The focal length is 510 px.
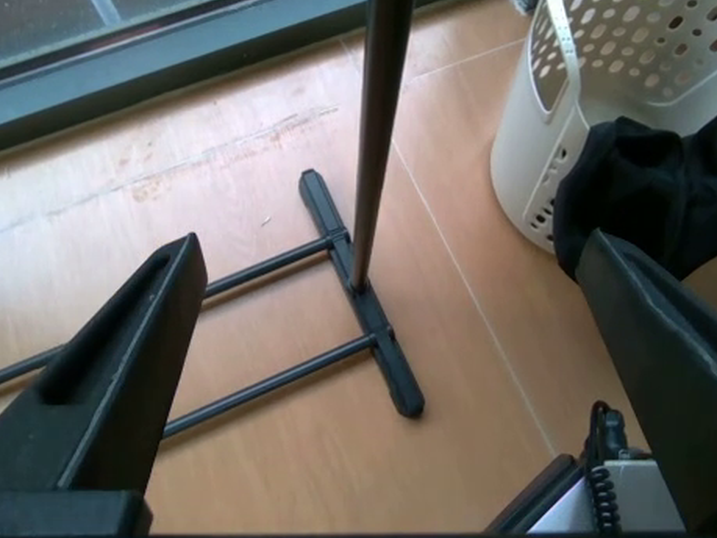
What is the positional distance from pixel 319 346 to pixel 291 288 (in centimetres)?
9.9

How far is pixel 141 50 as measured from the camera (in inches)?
33.17

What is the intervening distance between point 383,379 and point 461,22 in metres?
0.68

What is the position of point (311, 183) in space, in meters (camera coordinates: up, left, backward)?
(0.133, 0.074, -0.800)

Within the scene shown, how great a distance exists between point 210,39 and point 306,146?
0.795 ft

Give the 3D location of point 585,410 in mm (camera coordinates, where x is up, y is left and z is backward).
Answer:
(-199, -318, -712)

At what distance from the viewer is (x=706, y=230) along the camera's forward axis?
0.48m

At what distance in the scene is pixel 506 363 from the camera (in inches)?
29.17

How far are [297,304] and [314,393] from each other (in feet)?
0.44

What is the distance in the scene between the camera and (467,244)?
80.6 cm

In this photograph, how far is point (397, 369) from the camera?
707 mm

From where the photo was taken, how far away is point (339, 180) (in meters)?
0.82

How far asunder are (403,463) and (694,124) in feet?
2.28

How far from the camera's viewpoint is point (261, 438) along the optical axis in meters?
0.70

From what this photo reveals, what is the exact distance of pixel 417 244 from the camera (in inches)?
31.75

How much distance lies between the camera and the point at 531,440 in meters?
0.70

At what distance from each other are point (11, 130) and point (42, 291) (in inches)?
10.58

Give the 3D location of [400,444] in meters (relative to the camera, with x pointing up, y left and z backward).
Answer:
(-0.242, -0.058, -0.699)
